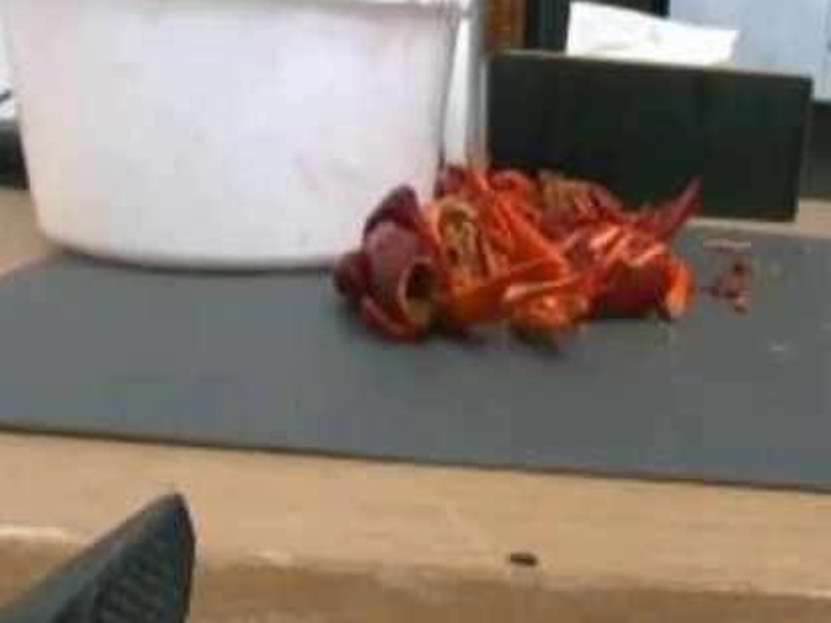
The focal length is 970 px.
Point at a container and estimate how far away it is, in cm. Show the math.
Pixel: (221, 121)
Edges: (19, 100), (440, 142)
Apparent span = √((440 - 19)² + (142 - 100)²) = 423 px
Physical span ≈ 17.7 cm
Depth = focal length · physical span / apparent span = 970 · 17.7 / 423 = 40.6 cm
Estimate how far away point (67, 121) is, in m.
0.383
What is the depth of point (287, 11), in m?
0.369
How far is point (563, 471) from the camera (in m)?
0.243
